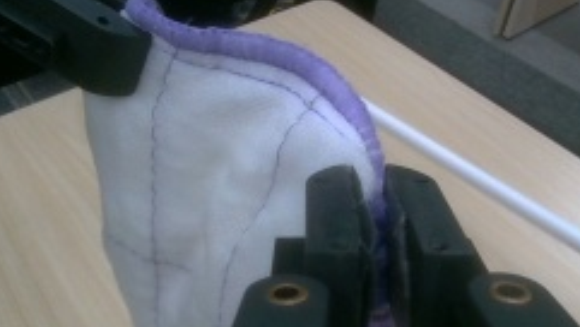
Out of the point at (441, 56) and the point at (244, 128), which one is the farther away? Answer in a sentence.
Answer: Of the point at (441, 56) and the point at (244, 128), the more remote from the camera is the point at (441, 56).
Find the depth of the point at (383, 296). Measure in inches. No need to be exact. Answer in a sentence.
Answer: The point at (383, 296) has a depth from the camera of 4 inches.
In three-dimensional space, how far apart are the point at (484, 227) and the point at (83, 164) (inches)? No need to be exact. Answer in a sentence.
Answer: A straight line from the point at (484, 227) to the point at (83, 164) would be 14 inches long.
